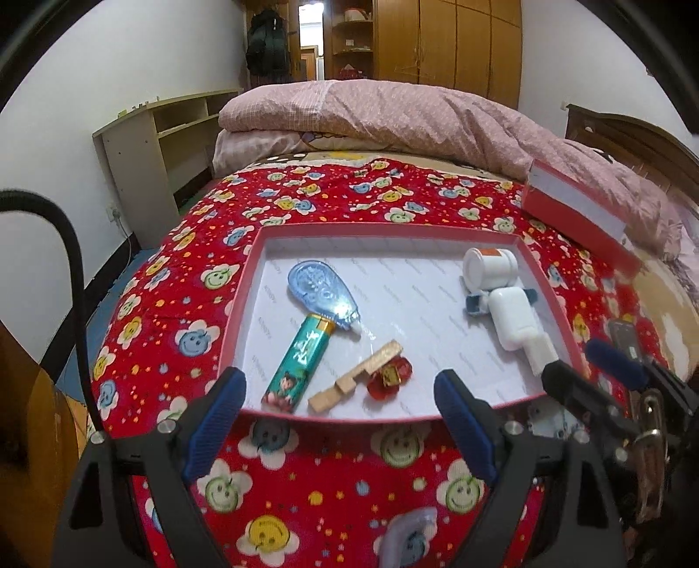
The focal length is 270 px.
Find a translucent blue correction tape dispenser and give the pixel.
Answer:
(321, 295)

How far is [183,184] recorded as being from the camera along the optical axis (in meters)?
1.52

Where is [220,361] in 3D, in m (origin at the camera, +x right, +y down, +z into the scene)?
(-0.076, 0.040, 0.157)

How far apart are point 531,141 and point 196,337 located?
2.984 feet

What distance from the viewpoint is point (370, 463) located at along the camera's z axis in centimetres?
14.9

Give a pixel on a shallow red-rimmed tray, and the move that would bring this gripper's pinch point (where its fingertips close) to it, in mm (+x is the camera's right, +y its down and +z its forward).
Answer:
(245,302), offset (-75, -32, 76)

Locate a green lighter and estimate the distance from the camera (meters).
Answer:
(297, 365), 0.180 meters

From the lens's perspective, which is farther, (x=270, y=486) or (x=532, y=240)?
(x=532, y=240)

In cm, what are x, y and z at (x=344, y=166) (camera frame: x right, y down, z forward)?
(1.1, -26.4, 49.1)

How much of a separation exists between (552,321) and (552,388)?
135mm

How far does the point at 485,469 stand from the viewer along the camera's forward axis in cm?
6.0

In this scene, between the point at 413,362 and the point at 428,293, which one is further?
the point at 428,293

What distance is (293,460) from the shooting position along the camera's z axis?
0.15 meters

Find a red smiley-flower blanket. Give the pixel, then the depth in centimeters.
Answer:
[175,306], 22.3 centimeters

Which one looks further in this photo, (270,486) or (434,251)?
(434,251)

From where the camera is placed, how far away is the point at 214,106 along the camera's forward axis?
133.5 cm

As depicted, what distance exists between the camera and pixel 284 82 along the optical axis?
6.863 feet

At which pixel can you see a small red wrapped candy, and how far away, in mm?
[391, 376], 172 mm

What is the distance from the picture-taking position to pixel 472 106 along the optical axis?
0.57 meters

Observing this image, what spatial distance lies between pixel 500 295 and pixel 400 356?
10.2 cm

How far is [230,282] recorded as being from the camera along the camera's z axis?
24.1 centimetres

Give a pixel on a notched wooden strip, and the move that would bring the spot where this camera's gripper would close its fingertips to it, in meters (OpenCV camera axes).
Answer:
(356,376), offset (0.013, 0.018, 0.047)

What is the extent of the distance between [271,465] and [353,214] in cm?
29.1
